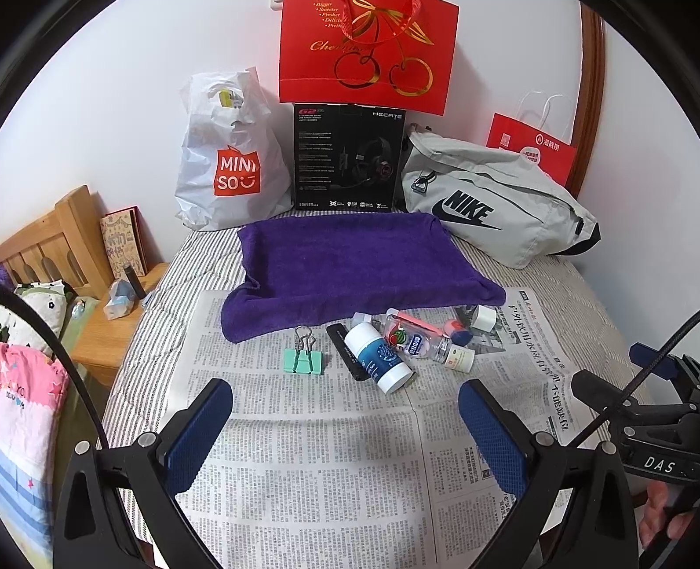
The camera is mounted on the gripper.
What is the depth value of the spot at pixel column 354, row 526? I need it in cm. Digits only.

16.0

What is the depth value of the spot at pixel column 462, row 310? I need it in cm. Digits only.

36.7

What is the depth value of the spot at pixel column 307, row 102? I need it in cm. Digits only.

40.5

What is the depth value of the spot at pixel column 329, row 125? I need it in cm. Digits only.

43.7

